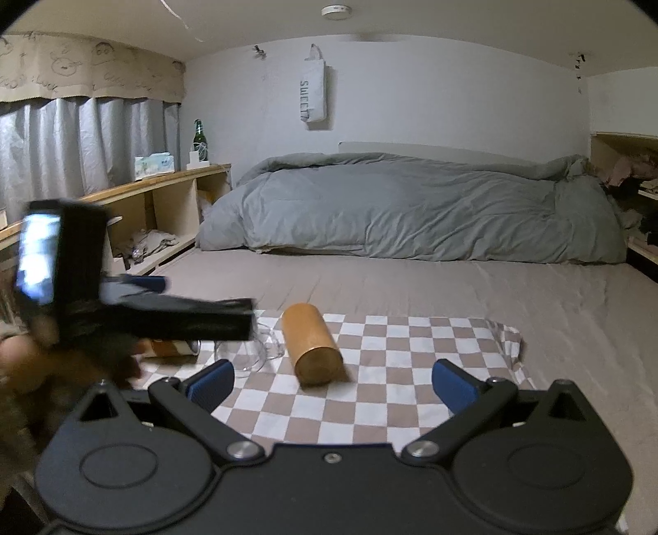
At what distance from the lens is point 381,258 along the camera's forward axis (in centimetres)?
109.8

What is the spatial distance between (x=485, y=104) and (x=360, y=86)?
62.2cm

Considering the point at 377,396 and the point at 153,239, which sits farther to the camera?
the point at 153,239

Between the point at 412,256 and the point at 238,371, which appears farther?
the point at 412,256

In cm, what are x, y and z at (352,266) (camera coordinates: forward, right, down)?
(103.9, 5.9, -6.4)

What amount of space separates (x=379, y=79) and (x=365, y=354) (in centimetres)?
131.8

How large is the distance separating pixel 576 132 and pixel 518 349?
146.2cm

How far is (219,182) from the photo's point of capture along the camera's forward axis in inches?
57.78

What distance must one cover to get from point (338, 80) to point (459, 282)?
1086 millimetres

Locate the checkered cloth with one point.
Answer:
(391, 371)

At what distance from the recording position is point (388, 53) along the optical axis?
1138mm

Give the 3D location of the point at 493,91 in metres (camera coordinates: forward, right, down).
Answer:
(1.139, 0.785, -0.960)

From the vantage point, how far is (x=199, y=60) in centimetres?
121.8

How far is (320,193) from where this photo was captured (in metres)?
1.160

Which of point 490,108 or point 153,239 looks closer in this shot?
point 153,239

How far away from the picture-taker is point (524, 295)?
800 millimetres

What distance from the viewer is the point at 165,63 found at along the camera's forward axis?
108.1 centimetres

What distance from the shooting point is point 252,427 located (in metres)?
0.343
